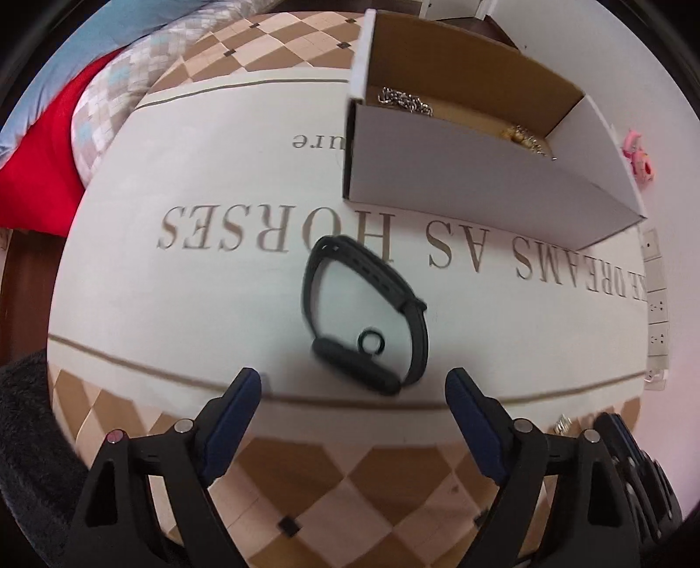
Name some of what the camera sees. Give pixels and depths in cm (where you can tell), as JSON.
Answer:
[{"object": "white cardboard box", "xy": [460, 184], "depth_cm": 11.1}, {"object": "black wristband", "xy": [366, 313], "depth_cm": 13.3}, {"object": "silver chain", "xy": [404, 101]}, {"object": "cream cloth", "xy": [174, 306], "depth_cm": 12.6}, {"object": "small black ring", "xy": [372, 341]}]

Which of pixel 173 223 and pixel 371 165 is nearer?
pixel 371 165

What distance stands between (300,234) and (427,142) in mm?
79

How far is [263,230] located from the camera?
0.448ft

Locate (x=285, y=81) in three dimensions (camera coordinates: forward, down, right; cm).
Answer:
(16.0, -17.4, -5.4)

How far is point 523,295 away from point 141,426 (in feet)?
0.811

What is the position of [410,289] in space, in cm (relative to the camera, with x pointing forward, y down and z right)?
(13.1, -0.4, 2.9)

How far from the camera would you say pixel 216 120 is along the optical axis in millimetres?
150

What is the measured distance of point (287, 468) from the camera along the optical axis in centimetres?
11.6

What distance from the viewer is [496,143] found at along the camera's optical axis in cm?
7.8

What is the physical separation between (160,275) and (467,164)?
0.557 ft

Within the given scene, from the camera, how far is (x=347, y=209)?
0.465ft

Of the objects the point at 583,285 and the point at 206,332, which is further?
the point at 583,285

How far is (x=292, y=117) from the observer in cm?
15.3

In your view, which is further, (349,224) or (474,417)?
(349,224)

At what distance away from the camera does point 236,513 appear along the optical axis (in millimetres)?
107

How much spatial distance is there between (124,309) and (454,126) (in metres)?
0.196

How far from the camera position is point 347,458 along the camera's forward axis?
11.9 cm
